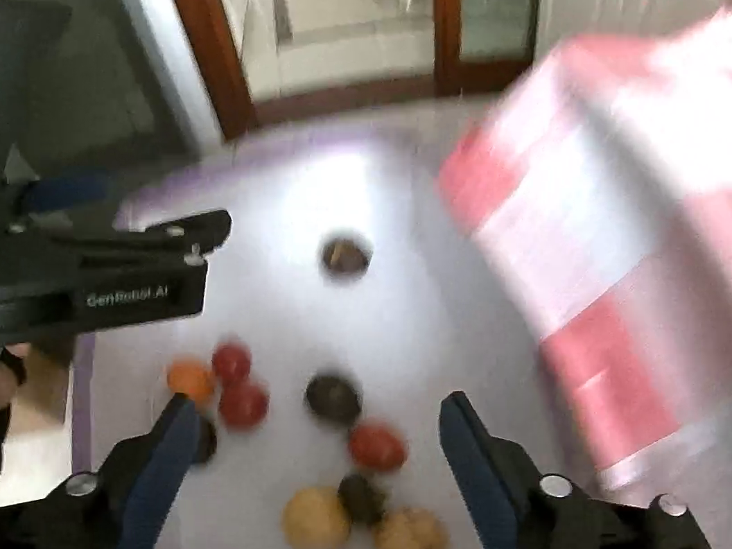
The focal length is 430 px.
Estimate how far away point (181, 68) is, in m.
1.166
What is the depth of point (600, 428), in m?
0.129
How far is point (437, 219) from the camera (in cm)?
32.7
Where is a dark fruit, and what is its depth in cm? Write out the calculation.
Position in the image: (330, 397)
Opposite edges: (306, 389), (361, 408)
Size in the image = √((361 − 306)² + (408 − 389)²) = 58 px
Real size ≈ 4.3 cm
Distance = focal length × real size ÷ size in the image = 430 × 4.3 ÷ 58 = 31.9 cm
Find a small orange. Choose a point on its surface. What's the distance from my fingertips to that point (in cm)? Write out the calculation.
Where the fingertips would meet: at (324, 410), depth ≈ 12.9 cm
Small orange: at (191, 378), depth ≈ 32.7 cm
Ahead = object depth − fingertip depth = 32.7 − 12.9 = 19.8 cm
Right of the fingertips ≈ -10.4 cm
Down from the fingertips ≈ 3.3 cm
Straight-line distance = √(ahead² + right² + down²) = √(19.8² + (-10.4)² + 3.3²) = 22.6 cm
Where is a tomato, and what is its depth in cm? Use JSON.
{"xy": [376, 447], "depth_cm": 27.9}
